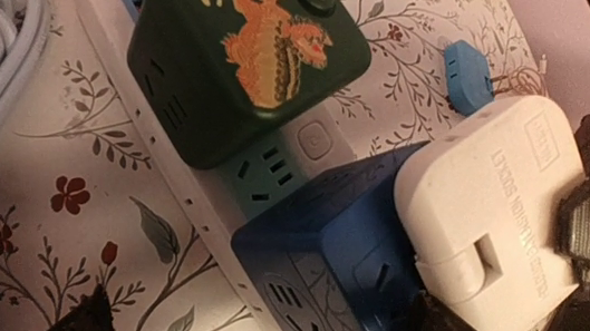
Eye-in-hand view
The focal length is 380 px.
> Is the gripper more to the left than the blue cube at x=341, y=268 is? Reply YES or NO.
YES
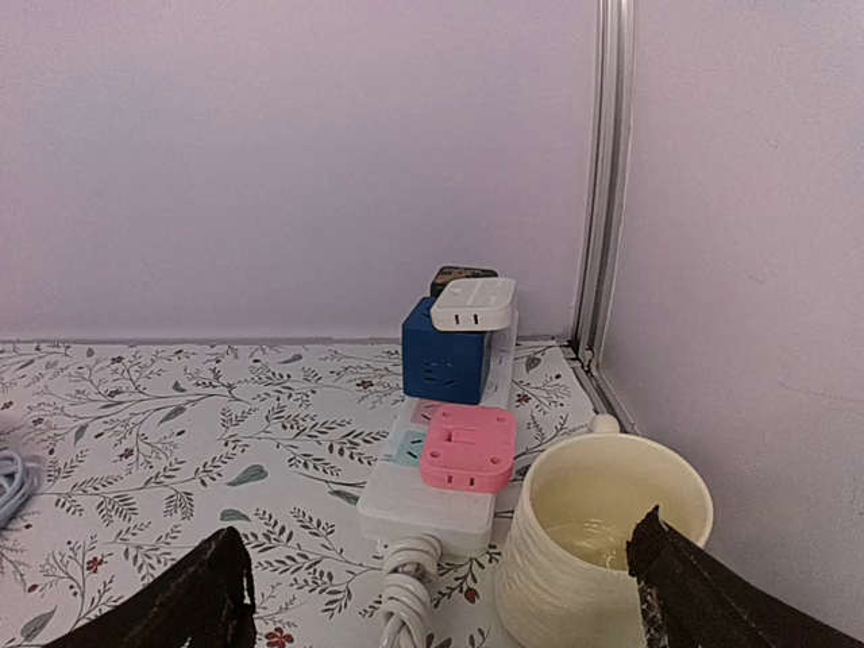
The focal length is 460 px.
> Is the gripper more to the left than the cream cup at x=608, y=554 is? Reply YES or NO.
YES
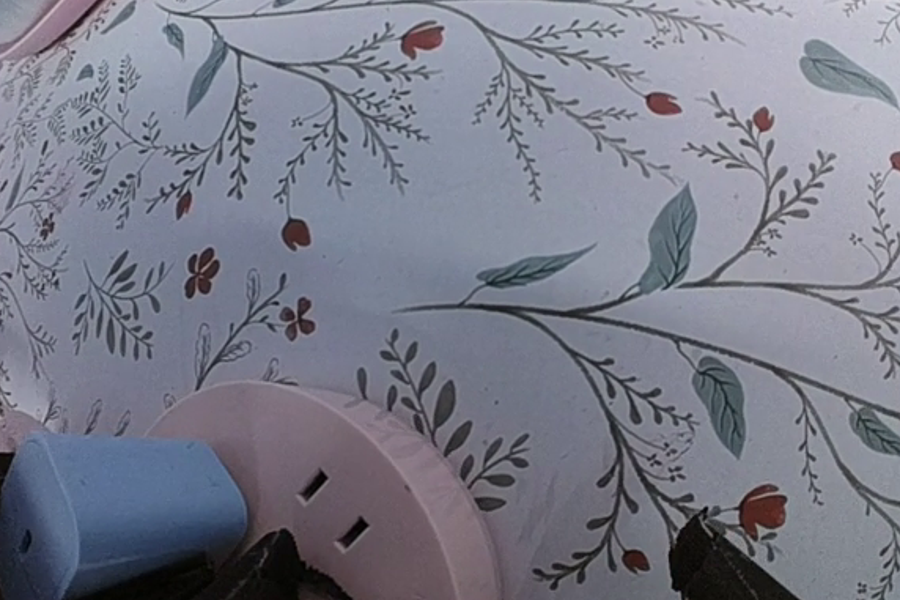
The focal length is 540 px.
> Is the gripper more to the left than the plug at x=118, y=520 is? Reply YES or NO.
NO
